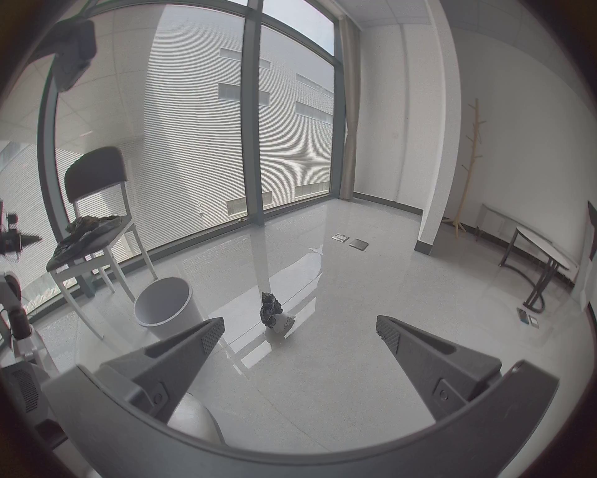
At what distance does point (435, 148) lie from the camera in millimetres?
1525

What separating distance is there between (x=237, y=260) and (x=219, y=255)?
0.507 feet

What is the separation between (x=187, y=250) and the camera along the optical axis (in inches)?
42.59

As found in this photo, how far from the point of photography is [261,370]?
0.452m

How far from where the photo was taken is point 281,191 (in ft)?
5.740

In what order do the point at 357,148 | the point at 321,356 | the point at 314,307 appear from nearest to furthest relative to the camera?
the point at 321,356 → the point at 314,307 → the point at 357,148

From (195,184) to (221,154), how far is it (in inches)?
12.72

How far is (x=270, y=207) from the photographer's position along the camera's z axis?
5.587 ft

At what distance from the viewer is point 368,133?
2015 mm

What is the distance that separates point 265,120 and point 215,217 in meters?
1.009

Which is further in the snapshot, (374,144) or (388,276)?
(374,144)

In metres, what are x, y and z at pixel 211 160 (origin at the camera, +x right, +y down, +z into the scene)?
(-0.695, -0.626, 1.108)

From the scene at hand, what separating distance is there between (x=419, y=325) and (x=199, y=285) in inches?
44.72

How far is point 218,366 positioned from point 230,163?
1388 mm

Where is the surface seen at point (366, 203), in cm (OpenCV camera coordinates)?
(103.6, -54.4, 230.6)

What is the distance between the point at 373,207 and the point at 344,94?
1.672 m

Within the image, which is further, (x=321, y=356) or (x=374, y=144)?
(x=374, y=144)

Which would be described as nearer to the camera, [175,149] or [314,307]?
[314,307]

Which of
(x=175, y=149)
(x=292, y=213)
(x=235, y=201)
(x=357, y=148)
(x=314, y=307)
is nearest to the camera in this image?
(x=314, y=307)

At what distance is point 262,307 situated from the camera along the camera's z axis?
0.558m

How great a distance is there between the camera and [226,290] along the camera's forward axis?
77.5 cm

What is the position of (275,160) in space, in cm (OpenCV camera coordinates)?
(-24.0, -80.5, 153.9)

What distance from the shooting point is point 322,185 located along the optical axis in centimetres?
231.3
